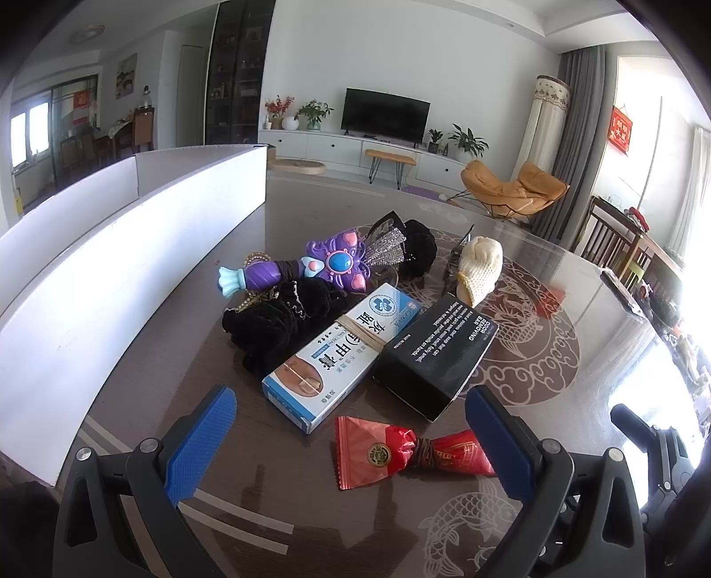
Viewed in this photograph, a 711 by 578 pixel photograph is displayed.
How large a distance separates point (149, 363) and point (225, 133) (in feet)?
11.09

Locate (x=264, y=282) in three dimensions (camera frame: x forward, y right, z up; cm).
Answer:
(25.3, -8.0, 2.7)

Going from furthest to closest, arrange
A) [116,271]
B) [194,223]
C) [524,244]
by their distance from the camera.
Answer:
[524,244] → [194,223] → [116,271]

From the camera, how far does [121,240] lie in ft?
0.57

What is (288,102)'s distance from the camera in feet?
7.67

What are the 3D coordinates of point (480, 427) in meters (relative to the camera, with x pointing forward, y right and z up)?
(0.091, 0.052, -0.045)

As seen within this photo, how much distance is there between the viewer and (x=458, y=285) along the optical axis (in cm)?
32.8

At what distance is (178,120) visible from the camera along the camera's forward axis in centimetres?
243.4

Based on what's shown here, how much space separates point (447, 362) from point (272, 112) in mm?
3270

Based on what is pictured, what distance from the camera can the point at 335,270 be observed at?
0.28 m

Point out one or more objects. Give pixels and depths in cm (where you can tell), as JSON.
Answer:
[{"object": "dark patterned table", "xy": [510, 511], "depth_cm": 15.4}, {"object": "cream knitted pouch", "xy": [480, 266], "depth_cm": 33.9}, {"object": "purple toy wand", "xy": [302, 266], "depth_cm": 26.9}, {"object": "black soap box", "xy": [438, 355], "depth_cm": 22.3}, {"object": "white partition board", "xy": [111, 266]}, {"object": "red foil packet", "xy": [400, 449], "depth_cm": 17.1}]

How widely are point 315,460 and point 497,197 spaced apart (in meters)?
2.11

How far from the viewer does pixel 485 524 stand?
0.15 meters

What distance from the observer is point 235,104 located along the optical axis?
2.26 m

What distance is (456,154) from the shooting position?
239.6cm

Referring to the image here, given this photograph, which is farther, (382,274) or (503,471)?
(382,274)

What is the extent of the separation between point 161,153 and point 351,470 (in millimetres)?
631

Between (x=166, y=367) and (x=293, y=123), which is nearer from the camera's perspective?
(x=166, y=367)
